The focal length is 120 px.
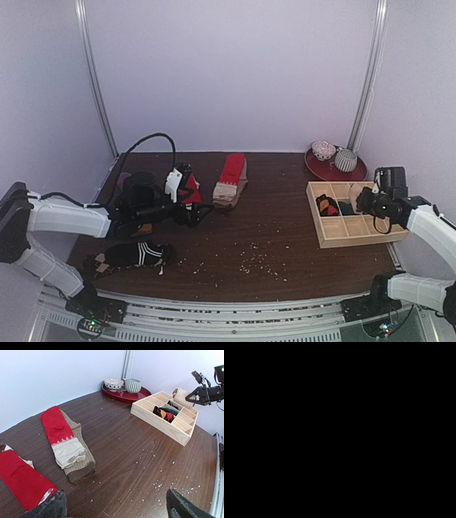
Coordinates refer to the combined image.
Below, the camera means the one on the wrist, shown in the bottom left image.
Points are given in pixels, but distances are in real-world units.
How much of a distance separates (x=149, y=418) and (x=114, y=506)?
0.349m

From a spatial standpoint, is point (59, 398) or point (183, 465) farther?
point (59, 398)

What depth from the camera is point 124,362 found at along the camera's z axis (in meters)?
0.699

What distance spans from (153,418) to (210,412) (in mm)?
420

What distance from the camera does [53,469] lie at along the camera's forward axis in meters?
0.267

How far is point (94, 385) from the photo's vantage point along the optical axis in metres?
0.627

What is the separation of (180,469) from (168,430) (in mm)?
160

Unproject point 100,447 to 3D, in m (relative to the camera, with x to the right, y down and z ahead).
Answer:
(-0.043, 0.031, 0.343)

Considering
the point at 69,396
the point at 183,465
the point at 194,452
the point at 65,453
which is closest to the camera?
the point at 65,453

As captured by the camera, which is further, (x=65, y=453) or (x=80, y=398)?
(x=80, y=398)

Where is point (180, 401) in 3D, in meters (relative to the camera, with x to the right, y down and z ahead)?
(0.265, -0.145, 0.414)

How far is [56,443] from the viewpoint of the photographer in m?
0.304

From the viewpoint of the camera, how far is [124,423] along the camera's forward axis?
443 millimetres

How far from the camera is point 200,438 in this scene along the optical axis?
45.2cm

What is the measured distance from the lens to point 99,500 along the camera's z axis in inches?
9.14

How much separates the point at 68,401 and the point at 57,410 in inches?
5.59

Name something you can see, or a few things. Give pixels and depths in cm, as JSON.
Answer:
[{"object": "beige cuff", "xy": [70, 452], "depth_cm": 28.8}]

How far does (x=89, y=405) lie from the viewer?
516 millimetres
